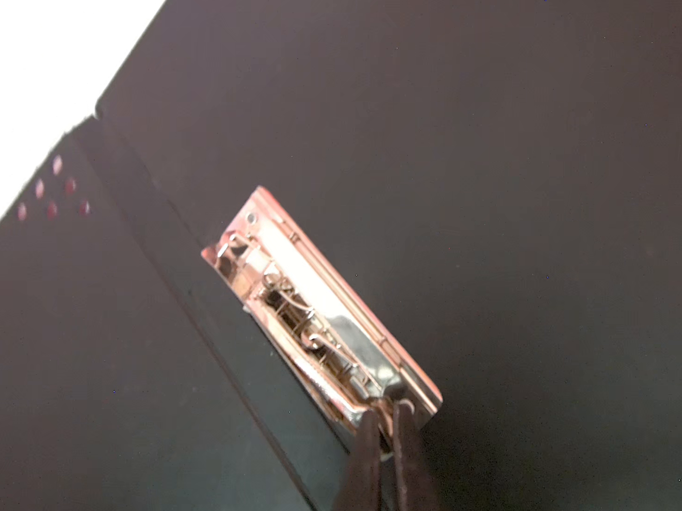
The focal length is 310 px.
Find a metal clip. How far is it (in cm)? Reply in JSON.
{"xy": [351, 366], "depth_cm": 10.4}
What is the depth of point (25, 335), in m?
0.143
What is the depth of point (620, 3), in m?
0.101
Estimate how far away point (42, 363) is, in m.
0.138
